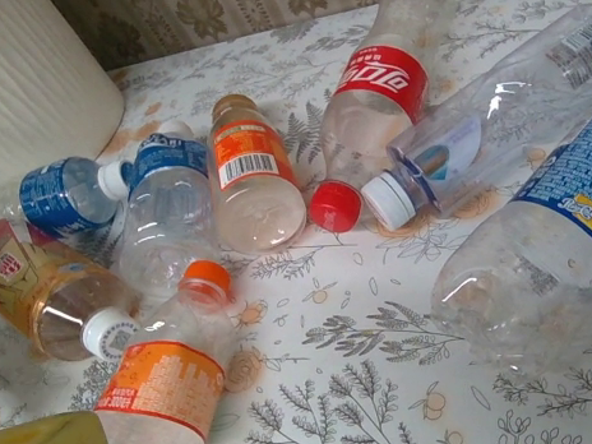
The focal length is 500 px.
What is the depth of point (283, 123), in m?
0.436
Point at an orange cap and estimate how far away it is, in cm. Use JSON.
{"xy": [206, 271], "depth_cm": 31.9}
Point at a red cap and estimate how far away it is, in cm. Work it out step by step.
Position in the image: (336, 203)
Edges: (313, 195), (359, 218)
Apparent span = sqrt((359 - 313)^2 + (218 - 195)^2) = 51 px
True span: about 3.0 cm
Distance from the camera = focal length * true span / apparent span = 500 * 3.0 / 51 = 29.4 cm
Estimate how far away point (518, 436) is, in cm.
22.1
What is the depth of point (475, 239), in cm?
22.2
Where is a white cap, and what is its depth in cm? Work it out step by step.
Position in the image: (384, 194)
Edges: (374, 179), (404, 224)
Apparent span = sqrt((404 - 374)^2 + (224 - 179)^2) = 54 px
True span: about 3.1 cm
Distance from the camera = focal length * true span / apparent span = 500 * 3.1 / 54 = 28.7 cm
